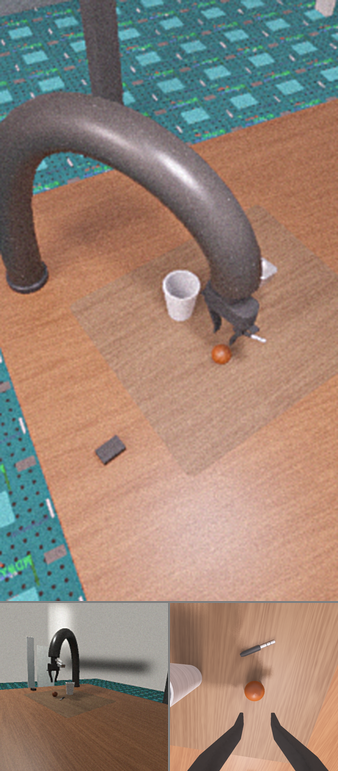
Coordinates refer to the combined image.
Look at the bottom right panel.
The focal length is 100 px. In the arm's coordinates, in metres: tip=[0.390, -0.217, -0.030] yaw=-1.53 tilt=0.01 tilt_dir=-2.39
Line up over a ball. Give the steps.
Ball: pixel (254, 690)
Spot straight below the gripper: (256, 698)
Gap right in the image ≈ -0.004 m
Gap up in the image ≈ 0.013 m
Image right, in the arm's axes = (cos(yaw), sin(yaw)) = (cos(-1.53), sin(-1.53)) = (0.041, -0.999)
Image up, in the arm's axes = (-sin(yaw), cos(yaw)) = (0.999, 0.041)
Move = gap right × image right + gap up × image up = -0.004 × (0.041, -0.999) + 0.013 × (0.999, 0.041) = (0.013, 0.005) m
New position = tip + move = (0.390, -0.217) + (0.013, 0.005) = (0.403, -0.212) m
Distance to move = √(0.013² + 0.005²) = 0.014 m
Lined up to begin with (within 0.02 m)? 0.014 < 0.02, so yes
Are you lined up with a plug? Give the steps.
Plug: pixel (256, 649)
Spot straight below the gripper: (256, 698)
Gap right in the image ≈ 0.000 m
Gap up in the image ≈ 0.086 m
Image right, in the arm's axes = (cos(yaw), sin(yaw)) = (cos(-1.53), sin(-1.53)) = (0.041, -0.999)
Image up, in the arm's axes = (-sin(yaw), cos(yaw)) = (0.999, 0.041)
Move = gap right × image right + gap up × image up = 0.000 × (0.041, -0.999) + 0.086 × (0.999, 0.041) = (0.086, 0.004) m
New position = tip + move = (0.390, -0.217) + (0.086, 0.004) = (0.476, -0.213) m
Distance to move = √(0.086² + 0.004²) = 0.086 m
Lined up (within 0.02 m)? 0.086 ≥ 0.02, so no
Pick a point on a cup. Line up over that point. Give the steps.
Cup: pixel (183, 681)
Spot straight below the gripper: (256, 698)
Gap right in the image ≈ -0.108 m
Gap up in the image ≈ 0.038 m
Image right, in the arm's axes = (cos(yaw), sin(yaw)) = (cos(-1.53), sin(-1.53)) = (0.041, -0.999)
Image up, in the arm's axes = (-sin(yaw), cos(yaw)) = (0.999, 0.041)
Move = gap right × image right + gap up × image up = -0.108 × (0.041, -0.999) + 0.038 × (0.999, 0.041) = (0.034, 0.109) m
New position = tip + move = (0.390, -0.217) + (0.034, 0.109) = (0.424, -0.108) m
Distance to move = √(0.034² + 0.109²) = 0.114 m
Lined up to begin with (within 0.02 m)? 0.114 ≥ 0.02, so no
